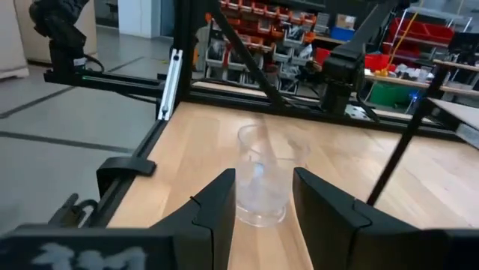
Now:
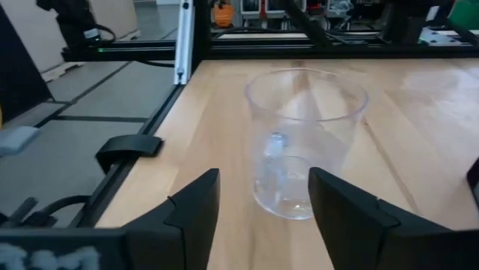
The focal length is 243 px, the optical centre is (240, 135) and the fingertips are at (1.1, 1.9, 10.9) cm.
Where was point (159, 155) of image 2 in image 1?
[154, 175]
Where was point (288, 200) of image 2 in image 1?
[257, 213]
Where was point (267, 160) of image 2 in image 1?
[246, 182]
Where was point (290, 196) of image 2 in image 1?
[259, 210]
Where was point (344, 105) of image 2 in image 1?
[292, 152]
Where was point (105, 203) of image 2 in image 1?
[113, 209]
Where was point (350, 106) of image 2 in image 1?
[296, 153]
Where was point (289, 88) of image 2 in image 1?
[254, 136]
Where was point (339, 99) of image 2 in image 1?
[289, 147]
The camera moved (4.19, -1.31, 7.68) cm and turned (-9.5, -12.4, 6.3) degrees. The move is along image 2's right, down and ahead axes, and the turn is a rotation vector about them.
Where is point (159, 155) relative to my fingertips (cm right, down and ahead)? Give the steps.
In image 1: (154, 175)
Lens distortion: small
With the camera's turn undone = (154, 175) rotated by (9.5, 12.4, -6.3) degrees = (213, 139)
Parallax in x = 213 - 159 = 54 px
Pixels from centre = 213 - 240 = -27 px
Depth = (focal length * move right - pixels from centre * move ahead) / parallax = (243 * 4.19 - (-27) * 7.68) / 54 = (1018.17 - (-207.36)) / 54 = 1225.53 / 54 = 22.7 cm
Right of the camera = (x - centre x) * depth / focal length = (159 - 240) * 22.7 / 243 = -7.6 cm
Down from the camera = (y - centre y) * depth / focal length = (155 - 135) * 22.7 / 243 = 1.9 cm
From the fingertips = (right, down, depth) - fingertips = (-7.6, 1.9, 22.7) - (1.1, 1.9, 10.9) = (-8.7, 0.0, 11.8) cm
Between the fingers? no
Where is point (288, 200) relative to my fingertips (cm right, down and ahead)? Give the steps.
In image 1: (257, 213)
Lens distortion: small
With the camera's turn undone = (257, 213) rotated by (9.5, 12.4, -6.3) degrees = (316, 167)
Parallax in y = 167 - 200 = -33 px
Pixels from centre = 167 - 135 = 32 px
Depth = (focal length * move down - pixels from centre * move ahead) / parallax = (243 * (-1.31) - 32 * 7.68) / (-33) = (-318.33 - 245.76) / (-33) = -564.09 / (-33) = 17.1 cm
Right of the camera = (x - centre x) * depth / focal length = (288 - 240) * 17.1 / 243 = 3.4 cm
Down from the camera = (y - centre y) * depth / focal length = (200 - 135) * 17.1 / 243 = 4.6 cm
From the fingertips = (right, down, depth) - fingertips = (3.4, 4.6, 17.1) - (1.1, 1.9, 10.9) = (2.3, 2.7, 6.2) cm
Between the fingers? no
